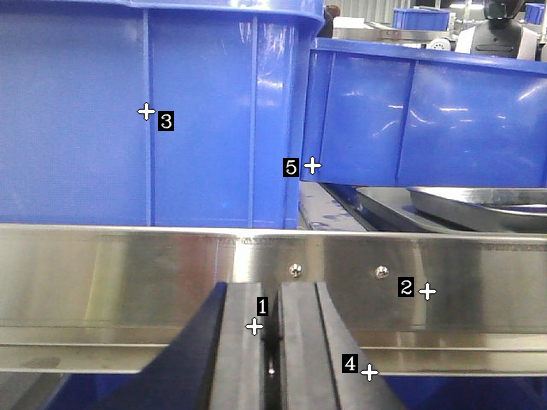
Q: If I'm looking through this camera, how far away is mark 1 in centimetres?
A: 9.2
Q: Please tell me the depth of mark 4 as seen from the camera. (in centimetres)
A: 7.9
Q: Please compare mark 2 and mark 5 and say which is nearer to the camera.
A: mark 2
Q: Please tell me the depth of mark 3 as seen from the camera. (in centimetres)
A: 28.3
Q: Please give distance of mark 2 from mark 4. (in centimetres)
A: 22.2
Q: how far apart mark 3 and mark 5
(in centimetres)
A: 30.1
